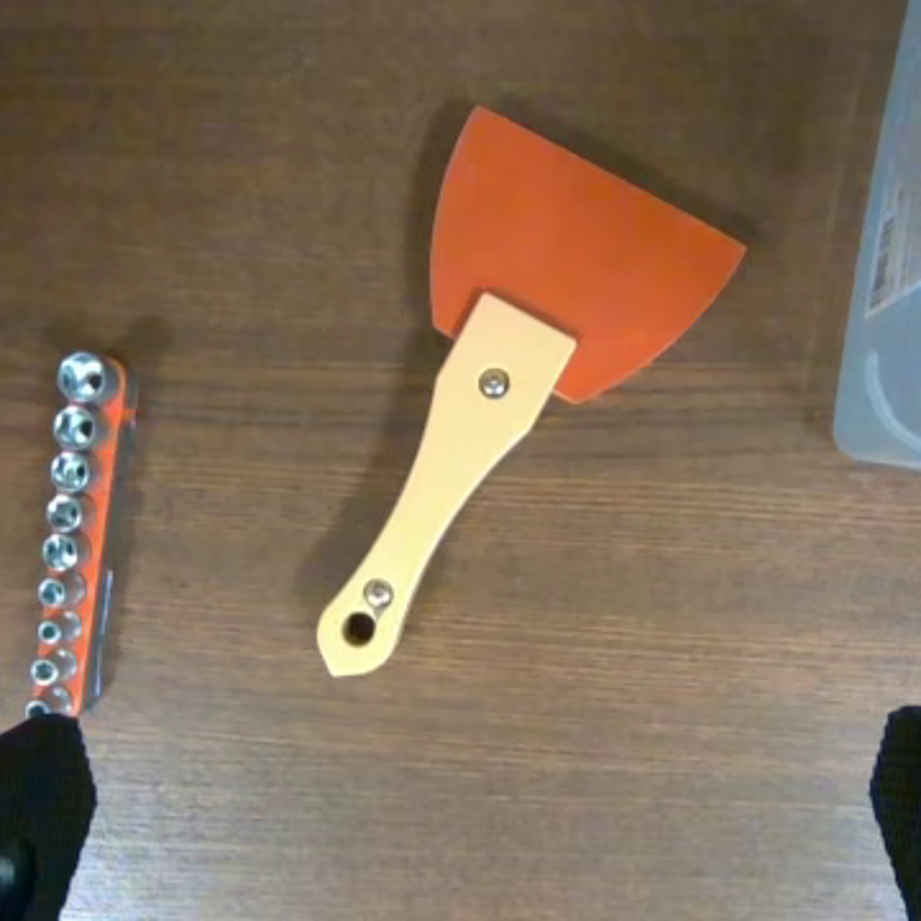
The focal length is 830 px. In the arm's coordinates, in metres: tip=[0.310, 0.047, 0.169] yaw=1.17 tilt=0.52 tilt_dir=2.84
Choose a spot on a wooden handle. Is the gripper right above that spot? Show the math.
Wooden handle: pixel (512, 354)
Spot straight below the gripper: (517, 595)
Gap right in the image ~ -0.001 m
Gap up in the image ~ 0.078 m
Image right, in the arm's axes = (cos(yaw), sin(yaw)) = (cos(1.17), sin(1.17)) = (0.390, 0.921)
Image up, in the arm's axes = (-sin(yaw), cos(yaw)) = (-0.921, 0.390)
Move = gap right * image right + gap up * image up = -0.001 * (0.390, 0.921) + 0.078 * (-0.921, 0.390) = (-0.072, 0.029) m
New position = tip + move = (0.310, 0.047) + (-0.072, 0.029) = (0.238, 0.076) m
Distance to move = sqrt((-0.072)**2 + 0.029**2) = 0.078 m
Lined up (within 0.02 m)? 0.078 >= 0.02, so no
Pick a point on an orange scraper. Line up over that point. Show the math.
Orange scraper: pixel (579, 269)
Spot straight below the gripper: (517, 595)
Gap right in the image ~ 0.020 m
Gap up in the image ~ 0.105 m
Image right, in the arm's axes = (cos(yaw), sin(yaw)) = (cos(1.17), sin(1.17)) = (0.390, 0.921)
Image up, in the arm's axes = (-sin(yaw), cos(yaw)) = (-0.921, 0.390)
Move = gap right * image right + gap up * image up = 0.020 * (0.390, 0.921) + 0.105 * (-0.921, 0.390) = (-0.089, 0.059) m
New position = tip + move = (0.310, 0.047) + (-0.089, 0.059) = (0.221, 0.106) m
Distance to move = sqrt((-0.089)**2 + 0.059**2) = 0.107 m
Lined up already (within 0.02 m)? 0.107 >= 0.02, so no
